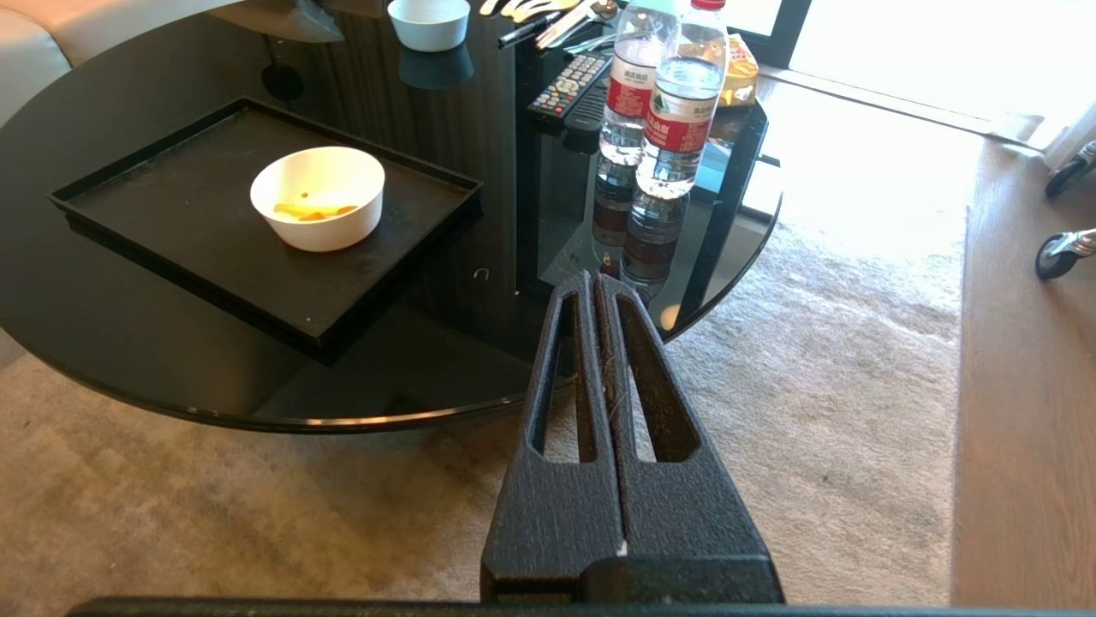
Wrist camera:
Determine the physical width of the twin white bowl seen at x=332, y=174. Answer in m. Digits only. 0.122
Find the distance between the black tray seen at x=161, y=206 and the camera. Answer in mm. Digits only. 556
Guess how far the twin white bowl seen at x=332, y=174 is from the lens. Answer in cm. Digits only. 55.8
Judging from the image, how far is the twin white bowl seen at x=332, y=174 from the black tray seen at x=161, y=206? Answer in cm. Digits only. 17.8
